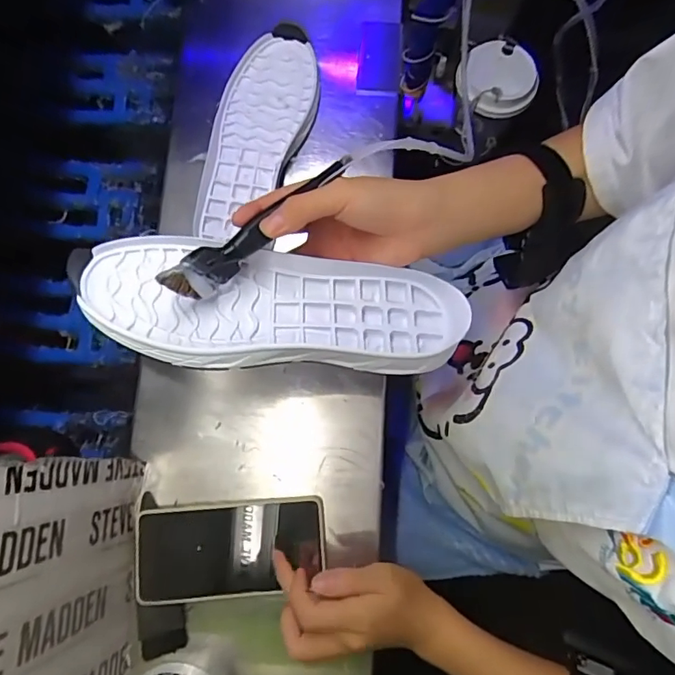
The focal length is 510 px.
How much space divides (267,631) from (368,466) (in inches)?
17.32

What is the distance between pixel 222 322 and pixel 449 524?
0.36 m

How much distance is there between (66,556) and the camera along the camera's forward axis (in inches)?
14.51

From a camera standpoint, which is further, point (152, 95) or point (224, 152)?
point (152, 95)

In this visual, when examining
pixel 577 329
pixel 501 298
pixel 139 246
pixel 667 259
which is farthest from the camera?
pixel 501 298

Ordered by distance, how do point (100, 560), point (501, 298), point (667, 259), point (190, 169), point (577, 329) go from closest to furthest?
point (667, 259) < point (577, 329) < point (100, 560) < point (501, 298) < point (190, 169)

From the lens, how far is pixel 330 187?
13.34 inches

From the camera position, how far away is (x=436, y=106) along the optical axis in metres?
0.66

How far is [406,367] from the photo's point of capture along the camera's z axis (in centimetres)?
35.2

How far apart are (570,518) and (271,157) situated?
42.6 cm

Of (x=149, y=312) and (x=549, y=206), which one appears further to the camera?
(x=549, y=206)

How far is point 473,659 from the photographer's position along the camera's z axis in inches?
15.75

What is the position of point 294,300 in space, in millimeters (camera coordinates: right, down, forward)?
(-31, -27, 365)

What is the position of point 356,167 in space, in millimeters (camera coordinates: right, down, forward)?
(20, -188, 565)

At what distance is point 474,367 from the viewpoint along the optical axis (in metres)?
0.47

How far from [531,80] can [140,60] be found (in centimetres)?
45.3

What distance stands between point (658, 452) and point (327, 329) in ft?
0.67

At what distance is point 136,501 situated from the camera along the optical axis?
47.2cm

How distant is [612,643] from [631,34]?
3.171 ft

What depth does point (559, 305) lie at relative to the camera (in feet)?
1.16

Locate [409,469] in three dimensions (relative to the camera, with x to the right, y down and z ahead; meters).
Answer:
(0.085, 0.158, 0.607)

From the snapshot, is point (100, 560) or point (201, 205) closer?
point (100, 560)

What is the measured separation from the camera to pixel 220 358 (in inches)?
12.92
